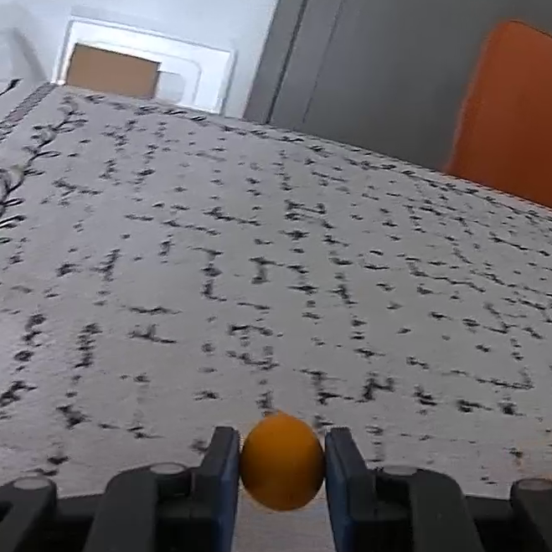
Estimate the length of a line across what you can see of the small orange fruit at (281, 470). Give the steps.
Physical size: about 2.2 cm
Edge pixels: (281, 412), (281, 512)
Size in pixels = 512 - 412 = 100 px
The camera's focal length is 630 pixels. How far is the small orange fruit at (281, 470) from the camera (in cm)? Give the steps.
Depth = focal length * physical size / size in pixels = 630 * 2.2 / 100 = 13.9 cm
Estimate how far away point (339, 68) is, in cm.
163.8
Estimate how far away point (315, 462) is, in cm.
13.2
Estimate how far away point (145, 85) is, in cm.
157.0
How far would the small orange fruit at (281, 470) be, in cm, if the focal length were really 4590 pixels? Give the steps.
Depth = focal length * physical size / size in pixels = 4590 * 2.2 / 100 = 101.0 cm
